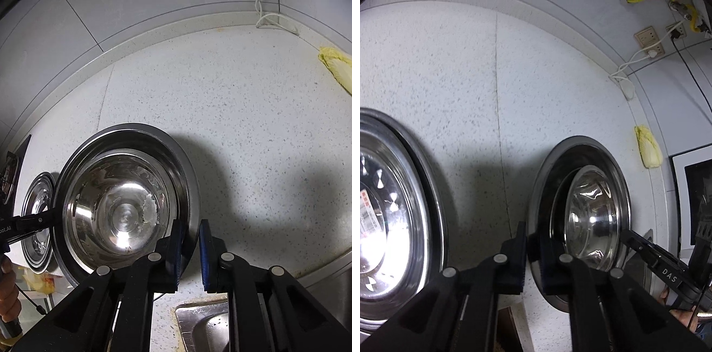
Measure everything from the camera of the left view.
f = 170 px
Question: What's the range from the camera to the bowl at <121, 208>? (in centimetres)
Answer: 17.4 centimetres

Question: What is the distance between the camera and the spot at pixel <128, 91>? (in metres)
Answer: 0.296 metres

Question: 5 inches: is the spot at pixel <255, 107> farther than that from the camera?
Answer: Yes

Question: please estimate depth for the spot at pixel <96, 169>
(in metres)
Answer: 0.173 metres

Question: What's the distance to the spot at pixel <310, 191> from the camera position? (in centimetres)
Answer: 13.5 centimetres

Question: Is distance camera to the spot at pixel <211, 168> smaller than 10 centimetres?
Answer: No

